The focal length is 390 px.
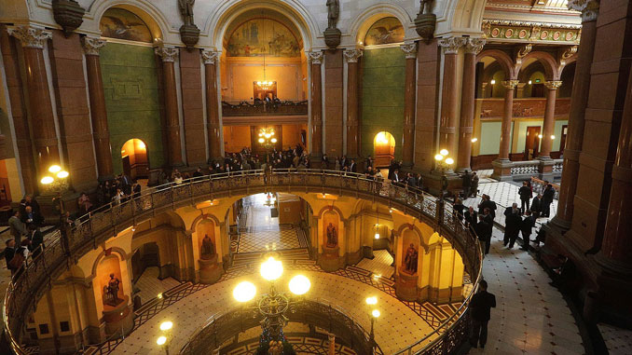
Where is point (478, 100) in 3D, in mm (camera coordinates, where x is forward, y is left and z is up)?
(21734, -9128, 4342)

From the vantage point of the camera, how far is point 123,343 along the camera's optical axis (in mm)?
14102

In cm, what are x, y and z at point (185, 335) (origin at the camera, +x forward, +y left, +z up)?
(1421, 477, -581)

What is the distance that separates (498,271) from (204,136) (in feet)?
48.1

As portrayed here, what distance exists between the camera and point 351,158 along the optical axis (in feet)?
64.6

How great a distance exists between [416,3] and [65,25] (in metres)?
13.1

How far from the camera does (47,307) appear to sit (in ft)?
43.2

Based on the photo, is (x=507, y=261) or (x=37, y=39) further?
(x=37, y=39)

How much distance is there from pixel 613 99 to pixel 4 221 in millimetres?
17871

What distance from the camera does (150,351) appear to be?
1340cm

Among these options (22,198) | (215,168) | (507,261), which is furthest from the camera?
(215,168)

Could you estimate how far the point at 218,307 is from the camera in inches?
627

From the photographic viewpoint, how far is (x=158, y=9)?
16.8m

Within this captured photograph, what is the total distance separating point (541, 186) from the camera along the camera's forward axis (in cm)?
1688

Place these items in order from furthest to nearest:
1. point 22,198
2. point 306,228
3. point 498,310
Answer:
point 306,228, point 22,198, point 498,310

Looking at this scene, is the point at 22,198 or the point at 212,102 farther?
the point at 212,102

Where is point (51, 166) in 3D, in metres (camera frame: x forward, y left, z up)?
(12.80, 8.74, 0.37)

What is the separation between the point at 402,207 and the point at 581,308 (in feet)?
22.3

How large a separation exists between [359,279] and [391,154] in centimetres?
922

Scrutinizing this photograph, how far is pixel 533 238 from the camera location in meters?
11.3

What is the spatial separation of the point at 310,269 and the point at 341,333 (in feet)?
15.3

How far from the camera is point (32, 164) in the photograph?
1344cm

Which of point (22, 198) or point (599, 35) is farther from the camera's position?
point (22, 198)
